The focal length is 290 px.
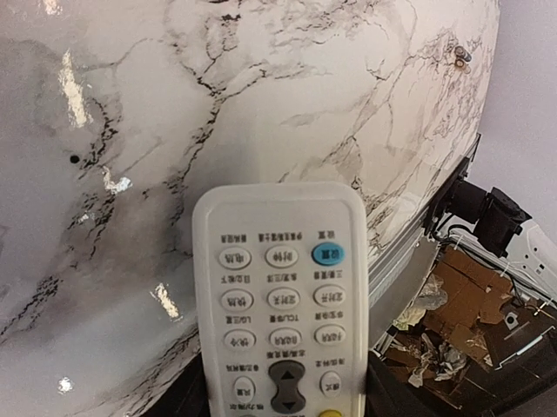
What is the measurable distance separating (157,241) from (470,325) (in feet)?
9.783

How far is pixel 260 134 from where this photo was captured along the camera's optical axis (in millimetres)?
108

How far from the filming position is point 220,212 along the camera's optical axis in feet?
0.259

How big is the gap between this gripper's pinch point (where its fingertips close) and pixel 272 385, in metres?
0.020

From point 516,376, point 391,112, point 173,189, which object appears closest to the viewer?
point 173,189

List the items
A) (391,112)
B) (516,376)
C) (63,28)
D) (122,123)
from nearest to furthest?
(63,28) → (122,123) → (391,112) → (516,376)

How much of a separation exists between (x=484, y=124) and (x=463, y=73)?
1.088 feet

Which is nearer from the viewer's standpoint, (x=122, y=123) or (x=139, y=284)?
(x=122, y=123)

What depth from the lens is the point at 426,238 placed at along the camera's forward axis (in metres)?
0.482

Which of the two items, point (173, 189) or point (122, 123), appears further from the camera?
point (173, 189)

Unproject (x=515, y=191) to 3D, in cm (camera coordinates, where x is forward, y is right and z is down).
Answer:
(52.9, 53.1, -5.3)

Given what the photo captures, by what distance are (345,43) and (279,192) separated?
0.086 metres

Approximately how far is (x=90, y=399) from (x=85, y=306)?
0.061 meters

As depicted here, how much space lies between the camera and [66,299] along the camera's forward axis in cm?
7.6

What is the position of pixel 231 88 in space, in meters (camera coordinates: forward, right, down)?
(0.089, -0.017, -0.042)

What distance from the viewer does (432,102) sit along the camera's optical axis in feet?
0.748

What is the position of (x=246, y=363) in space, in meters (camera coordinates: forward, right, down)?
(0.074, -0.010, 0.041)

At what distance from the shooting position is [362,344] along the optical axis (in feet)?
0.257

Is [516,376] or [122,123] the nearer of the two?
[122,123]

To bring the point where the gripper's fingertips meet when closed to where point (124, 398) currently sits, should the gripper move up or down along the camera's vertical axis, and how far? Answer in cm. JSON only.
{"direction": "down", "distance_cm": 4.1}

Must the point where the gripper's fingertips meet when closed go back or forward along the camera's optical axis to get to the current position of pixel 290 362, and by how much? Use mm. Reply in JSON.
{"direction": "back", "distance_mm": 18}

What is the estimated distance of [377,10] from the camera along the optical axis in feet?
0.397

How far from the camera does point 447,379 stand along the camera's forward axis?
110.79 inches

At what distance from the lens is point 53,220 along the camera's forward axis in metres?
0.065

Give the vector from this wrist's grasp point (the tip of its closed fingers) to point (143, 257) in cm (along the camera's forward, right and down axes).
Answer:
(0.1, -5.0, -3.8)

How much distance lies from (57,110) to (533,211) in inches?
30.64

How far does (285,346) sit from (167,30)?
0.093 meters
